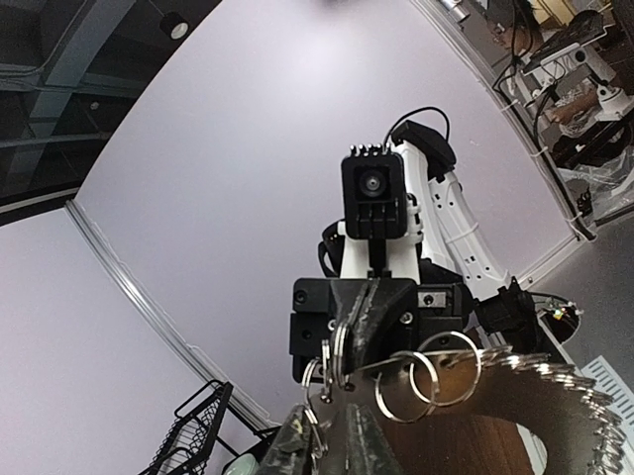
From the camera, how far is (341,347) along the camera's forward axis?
10.5 cm

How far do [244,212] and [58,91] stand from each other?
7.645 ft

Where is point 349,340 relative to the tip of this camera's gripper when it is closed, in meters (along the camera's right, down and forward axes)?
(0.007, -0.019, 0.020)

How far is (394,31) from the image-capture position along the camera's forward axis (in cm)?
57.3

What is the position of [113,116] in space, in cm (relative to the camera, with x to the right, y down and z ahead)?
(-211.4, -129.7, 266.6)

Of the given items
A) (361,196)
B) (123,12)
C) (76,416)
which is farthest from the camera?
(123,12)

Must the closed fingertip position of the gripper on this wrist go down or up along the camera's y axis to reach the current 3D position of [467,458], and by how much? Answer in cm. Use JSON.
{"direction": "down", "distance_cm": 26.3}

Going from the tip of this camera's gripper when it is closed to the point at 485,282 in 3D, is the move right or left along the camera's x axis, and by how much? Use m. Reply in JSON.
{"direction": "right", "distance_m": 0.231}

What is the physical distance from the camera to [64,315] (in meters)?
0.64

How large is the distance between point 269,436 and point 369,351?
778 millimetres

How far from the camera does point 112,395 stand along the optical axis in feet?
2.06

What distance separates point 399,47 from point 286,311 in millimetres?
652

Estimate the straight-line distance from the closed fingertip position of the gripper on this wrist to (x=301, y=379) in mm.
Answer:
107

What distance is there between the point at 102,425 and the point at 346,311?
75.9cm

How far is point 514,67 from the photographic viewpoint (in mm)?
417

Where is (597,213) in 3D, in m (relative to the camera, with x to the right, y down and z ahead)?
(0.604, -0.076, 0.572)

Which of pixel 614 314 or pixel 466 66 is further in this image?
pixel 466 66

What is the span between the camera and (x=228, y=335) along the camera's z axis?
86.6cm

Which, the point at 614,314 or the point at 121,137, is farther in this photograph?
the point at 121,137

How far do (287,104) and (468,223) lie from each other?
443mm

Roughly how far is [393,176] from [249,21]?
0.67 metres

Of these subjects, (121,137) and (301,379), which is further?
(121,137)

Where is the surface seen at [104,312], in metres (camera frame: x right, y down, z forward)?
(-0.605, 0.177, 0.758)

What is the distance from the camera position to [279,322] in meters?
0.82

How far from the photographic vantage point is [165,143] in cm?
72.8

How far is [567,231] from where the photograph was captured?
0.62 meters

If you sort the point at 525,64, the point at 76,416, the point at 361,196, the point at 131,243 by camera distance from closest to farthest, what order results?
the point at 361,196, the point at 525,64, the point at 76,416, the point at 131,243
